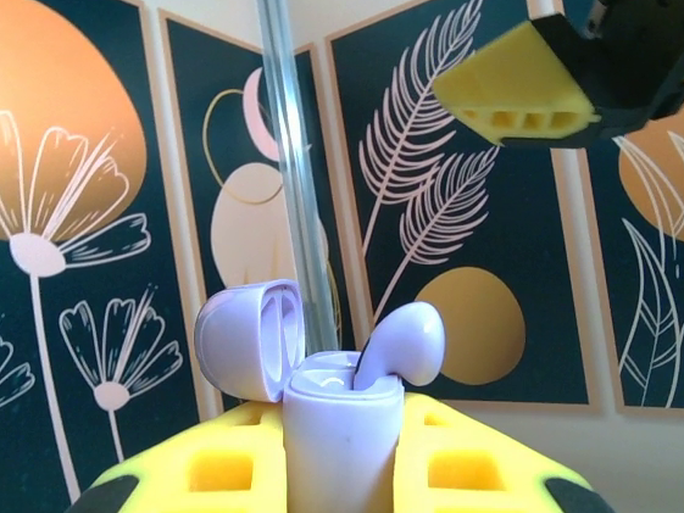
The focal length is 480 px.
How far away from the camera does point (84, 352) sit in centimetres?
50.8

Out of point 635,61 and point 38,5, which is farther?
point 38,5

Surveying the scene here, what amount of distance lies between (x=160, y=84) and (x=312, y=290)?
0.406 meters

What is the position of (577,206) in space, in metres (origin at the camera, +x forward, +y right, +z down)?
(0.642, 0.313, -0.067)

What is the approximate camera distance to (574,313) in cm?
65.7

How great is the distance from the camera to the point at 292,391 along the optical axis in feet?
0.249

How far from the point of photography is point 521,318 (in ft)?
2.277

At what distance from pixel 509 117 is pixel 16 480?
51.5 centimetres

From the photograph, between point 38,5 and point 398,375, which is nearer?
point 398,375

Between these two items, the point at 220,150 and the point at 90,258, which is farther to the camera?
the point at 220,150

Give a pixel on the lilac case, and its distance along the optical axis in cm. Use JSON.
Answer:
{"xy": [339, 446], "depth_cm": 7.1}

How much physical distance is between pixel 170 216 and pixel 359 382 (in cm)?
59.5

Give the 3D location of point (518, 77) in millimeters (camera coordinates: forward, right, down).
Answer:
(200, 74, -75)

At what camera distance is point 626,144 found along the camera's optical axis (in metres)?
0.606

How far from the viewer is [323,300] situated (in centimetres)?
84.4

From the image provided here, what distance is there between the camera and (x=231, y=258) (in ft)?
2.337

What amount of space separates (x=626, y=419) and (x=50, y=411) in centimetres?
68.4

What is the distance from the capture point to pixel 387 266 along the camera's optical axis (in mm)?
793
